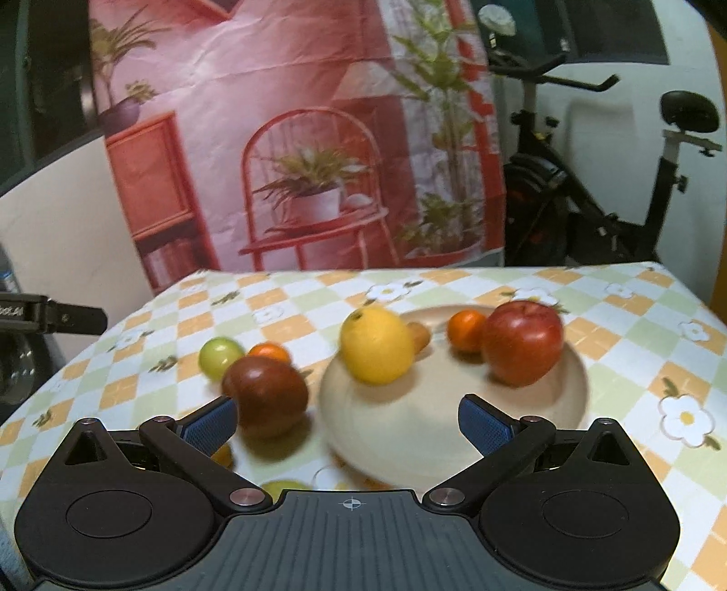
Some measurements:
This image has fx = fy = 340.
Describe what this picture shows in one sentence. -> A black gripper reaches toward a table with a checkered floral cloth, where several fruits sit on and around a pale round dish, with a pink printed backdrop and an exercise bike behind.
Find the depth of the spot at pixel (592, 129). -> about 92.9 centimeters
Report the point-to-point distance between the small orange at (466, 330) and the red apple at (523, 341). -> about 6.3 centimeters
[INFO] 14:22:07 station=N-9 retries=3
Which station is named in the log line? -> N-9
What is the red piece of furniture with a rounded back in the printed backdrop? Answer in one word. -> Chair
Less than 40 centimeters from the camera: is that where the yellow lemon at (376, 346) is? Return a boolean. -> true
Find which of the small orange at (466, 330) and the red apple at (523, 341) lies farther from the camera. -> the small orange
